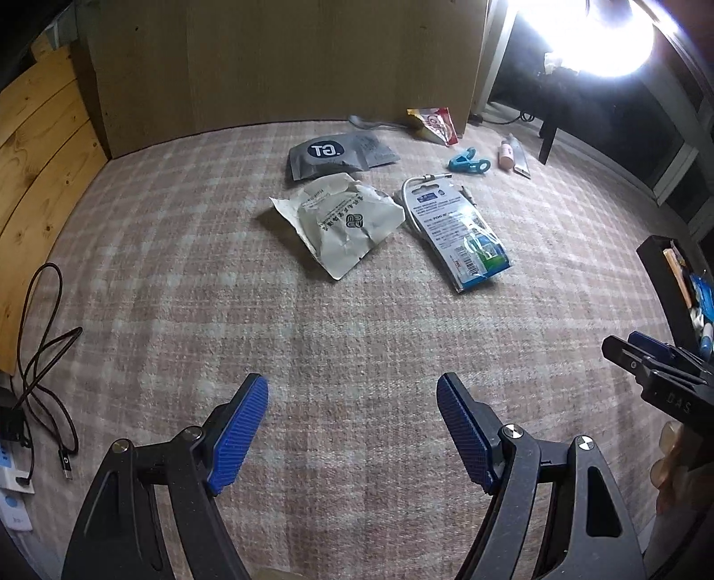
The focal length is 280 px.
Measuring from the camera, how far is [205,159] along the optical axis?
25.1 centimetres

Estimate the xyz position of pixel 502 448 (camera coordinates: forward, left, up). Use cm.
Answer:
(6.6, -4.6, -4.5)

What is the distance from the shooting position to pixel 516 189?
267 mm

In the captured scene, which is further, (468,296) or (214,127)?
(214,127)

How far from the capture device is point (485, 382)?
0.537 feet

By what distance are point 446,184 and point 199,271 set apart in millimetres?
233

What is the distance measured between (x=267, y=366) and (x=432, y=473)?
0.393 ft

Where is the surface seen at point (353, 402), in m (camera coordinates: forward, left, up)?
(0.153, -0.001, -0.058)

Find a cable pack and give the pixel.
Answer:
(459,232)

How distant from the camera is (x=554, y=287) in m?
0.205

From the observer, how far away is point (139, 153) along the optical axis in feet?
0.873

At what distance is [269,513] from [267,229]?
20.1 cm

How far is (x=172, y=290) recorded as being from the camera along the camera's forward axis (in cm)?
17.6

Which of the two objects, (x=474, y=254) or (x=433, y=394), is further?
(x=474, y=254)

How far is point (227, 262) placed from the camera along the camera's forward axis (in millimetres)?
190

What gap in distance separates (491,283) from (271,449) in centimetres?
19.7

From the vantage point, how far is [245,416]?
0.288 feet
